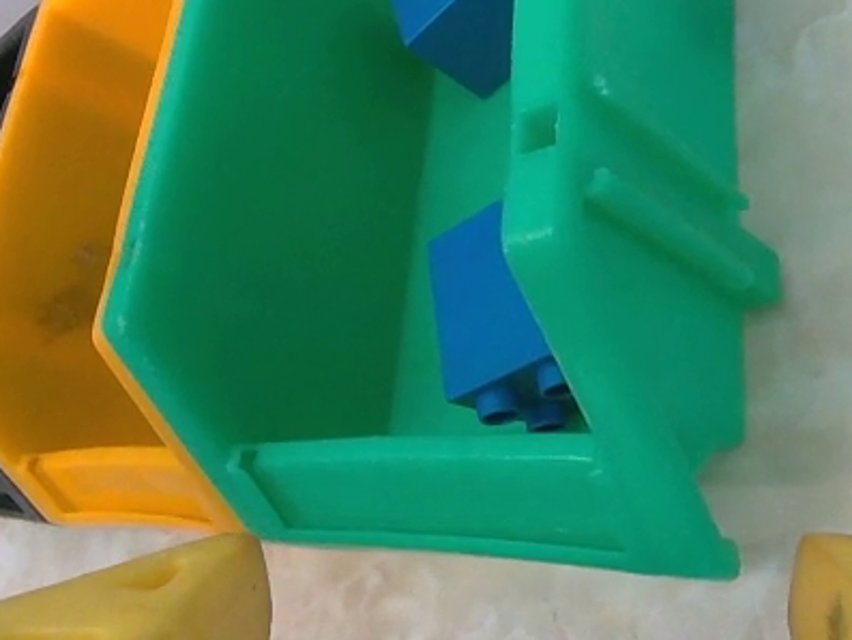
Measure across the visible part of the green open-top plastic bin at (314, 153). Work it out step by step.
Real size ~ 12.9 cm
Opposite edges: (158, 109), (734, 159)
Apparent size = sqrt((734 - 158)**2 + (159 - 109)**2) = 578 px
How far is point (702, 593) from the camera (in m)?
0.162
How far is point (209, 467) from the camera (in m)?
0.189
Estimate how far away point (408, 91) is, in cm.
25.1
